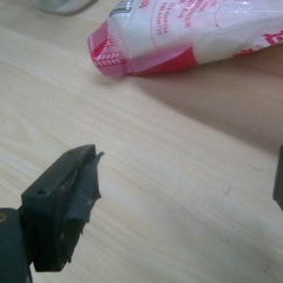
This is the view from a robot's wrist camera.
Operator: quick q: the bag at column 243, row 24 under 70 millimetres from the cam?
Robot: No
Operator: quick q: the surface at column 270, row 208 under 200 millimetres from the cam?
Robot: Yes
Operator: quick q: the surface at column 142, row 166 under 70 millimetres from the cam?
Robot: No
